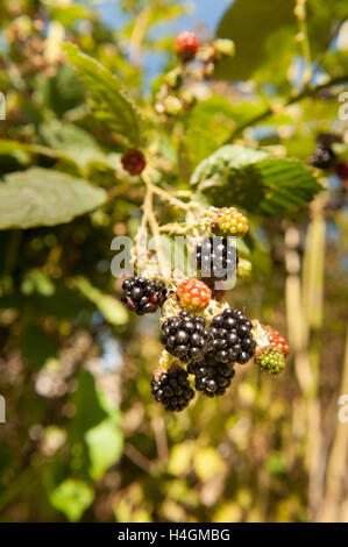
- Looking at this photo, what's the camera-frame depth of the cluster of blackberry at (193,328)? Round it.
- 17 centimeters
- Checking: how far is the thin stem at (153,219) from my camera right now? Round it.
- 21 centimeters
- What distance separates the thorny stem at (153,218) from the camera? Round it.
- 21 centimeters
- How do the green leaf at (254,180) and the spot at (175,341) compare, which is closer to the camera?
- the spot at (175,341)
